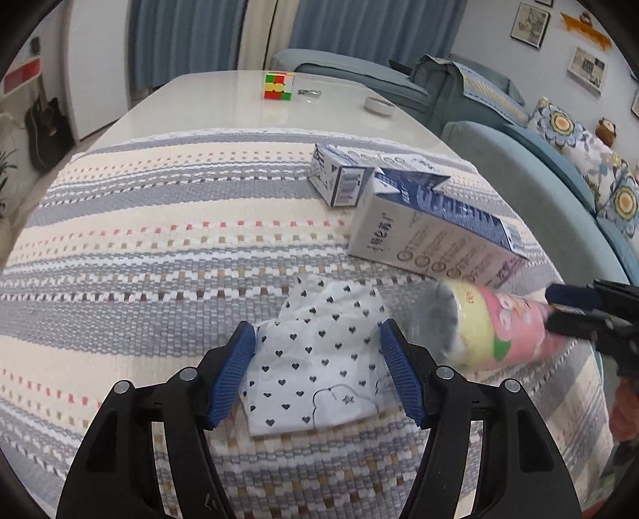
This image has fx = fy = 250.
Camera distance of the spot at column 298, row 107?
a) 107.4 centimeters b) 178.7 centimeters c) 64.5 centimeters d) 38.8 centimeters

d)

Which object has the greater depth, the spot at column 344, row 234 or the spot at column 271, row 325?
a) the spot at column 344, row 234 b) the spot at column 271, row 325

a)

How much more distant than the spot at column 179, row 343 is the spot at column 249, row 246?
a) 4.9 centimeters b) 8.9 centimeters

a)

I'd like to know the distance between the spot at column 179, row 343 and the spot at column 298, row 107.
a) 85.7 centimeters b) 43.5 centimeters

b)

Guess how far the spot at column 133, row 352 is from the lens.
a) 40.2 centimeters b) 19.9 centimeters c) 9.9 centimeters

c)

